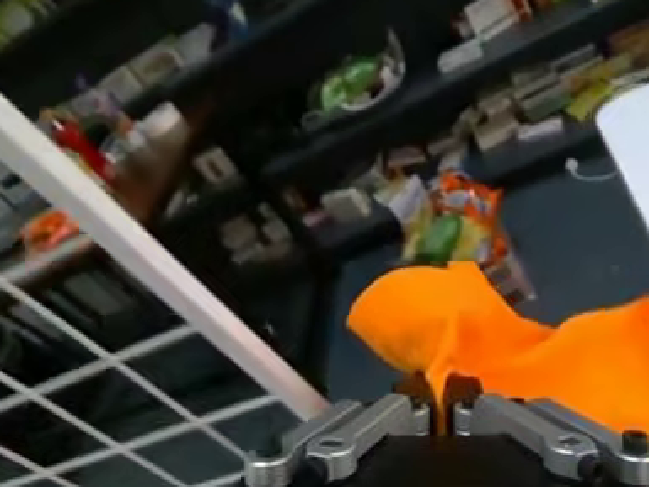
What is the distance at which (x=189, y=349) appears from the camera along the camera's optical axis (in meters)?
2.09

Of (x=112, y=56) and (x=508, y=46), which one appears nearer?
(x=508, y=46)

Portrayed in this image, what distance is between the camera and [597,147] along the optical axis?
1640 millimetres

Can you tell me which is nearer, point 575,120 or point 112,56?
point 575,120

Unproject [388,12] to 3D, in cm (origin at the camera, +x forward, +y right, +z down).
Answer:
(169.2, 19.9, -70.6)

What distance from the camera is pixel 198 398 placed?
183.8 centimetres

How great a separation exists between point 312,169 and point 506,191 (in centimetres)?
71.7

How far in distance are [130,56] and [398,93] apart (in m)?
0.89

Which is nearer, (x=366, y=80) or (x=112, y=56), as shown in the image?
(x=366, y=80)

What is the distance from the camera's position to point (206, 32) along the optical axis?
169.9 centimetres

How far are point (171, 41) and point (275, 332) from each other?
1.00 metres

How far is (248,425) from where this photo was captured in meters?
1.71

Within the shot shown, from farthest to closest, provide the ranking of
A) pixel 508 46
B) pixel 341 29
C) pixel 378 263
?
pixel 378 263 > pixel 341 29 > pixel 508 46

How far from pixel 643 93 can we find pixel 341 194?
4.820 ft

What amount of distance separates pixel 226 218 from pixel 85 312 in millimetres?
751

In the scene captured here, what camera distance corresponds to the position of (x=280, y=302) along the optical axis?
82.70 inches

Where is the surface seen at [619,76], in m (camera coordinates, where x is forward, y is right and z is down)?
(1.659, 0.943, -0.537)

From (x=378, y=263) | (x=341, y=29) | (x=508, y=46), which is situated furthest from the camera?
(x=378, y=263)

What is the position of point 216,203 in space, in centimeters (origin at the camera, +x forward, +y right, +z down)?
(195.3, -35.6, -13.6)

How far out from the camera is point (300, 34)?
1.77 m

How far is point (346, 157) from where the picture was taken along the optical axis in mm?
2057

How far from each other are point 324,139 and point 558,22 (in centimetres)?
75.7

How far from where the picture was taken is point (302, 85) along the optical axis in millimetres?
1880
